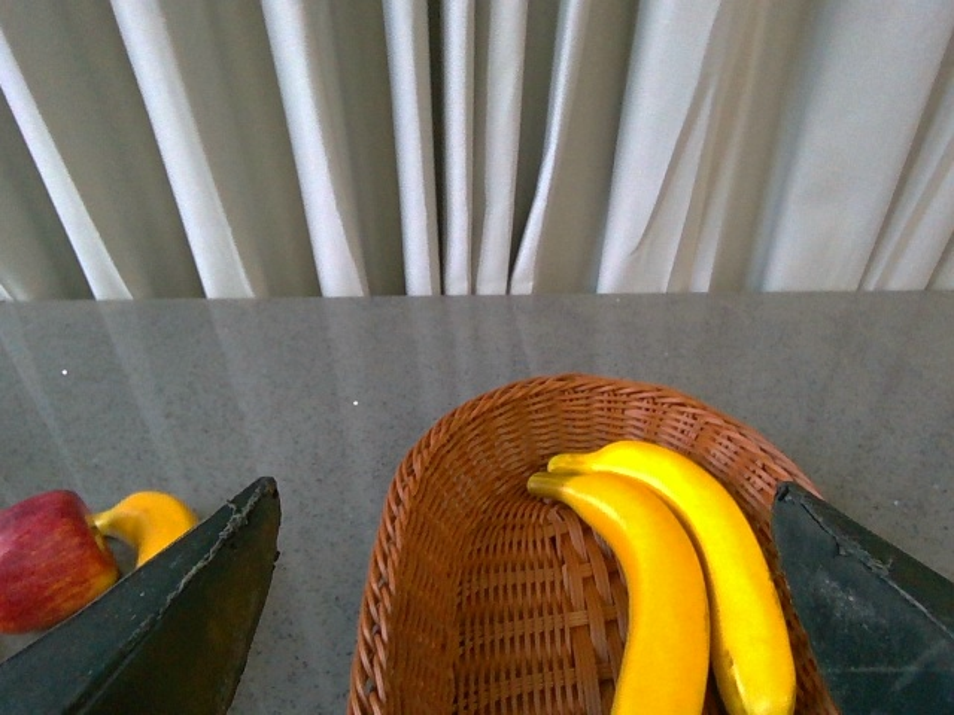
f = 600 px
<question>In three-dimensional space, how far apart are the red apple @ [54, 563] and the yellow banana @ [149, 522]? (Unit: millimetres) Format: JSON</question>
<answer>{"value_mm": 55}</answer>
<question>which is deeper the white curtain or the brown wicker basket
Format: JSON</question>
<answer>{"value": "white curtain"}</answer>
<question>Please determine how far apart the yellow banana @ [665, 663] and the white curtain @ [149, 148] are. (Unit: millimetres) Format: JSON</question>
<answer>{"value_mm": 672}</answer>
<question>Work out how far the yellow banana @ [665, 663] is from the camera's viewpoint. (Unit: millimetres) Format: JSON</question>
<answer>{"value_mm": 256}</answer>
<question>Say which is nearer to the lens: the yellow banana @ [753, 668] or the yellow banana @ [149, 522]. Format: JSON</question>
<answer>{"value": "yellow banana @ [753, 668]"}</answer>
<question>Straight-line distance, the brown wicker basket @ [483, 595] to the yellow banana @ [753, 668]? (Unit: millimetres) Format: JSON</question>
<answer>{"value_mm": 140}</answer>
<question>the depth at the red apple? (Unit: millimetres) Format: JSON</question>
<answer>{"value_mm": 309}</answer>
